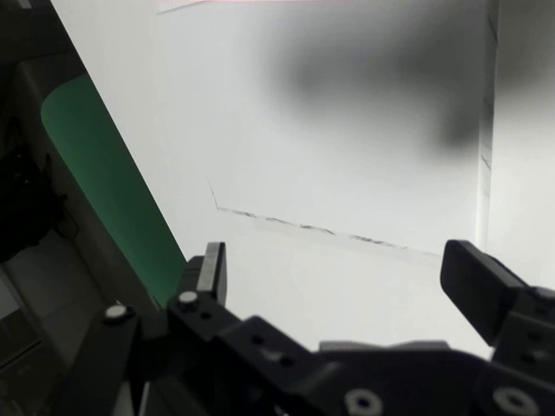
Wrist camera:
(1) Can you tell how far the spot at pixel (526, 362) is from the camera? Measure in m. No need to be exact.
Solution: 0.09m
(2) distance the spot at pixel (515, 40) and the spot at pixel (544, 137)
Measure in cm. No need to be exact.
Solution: 5cm
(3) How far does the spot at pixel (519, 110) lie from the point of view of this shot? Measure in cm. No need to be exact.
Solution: 20cm
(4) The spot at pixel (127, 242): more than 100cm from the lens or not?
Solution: Nope
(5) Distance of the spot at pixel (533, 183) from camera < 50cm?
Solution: Yep
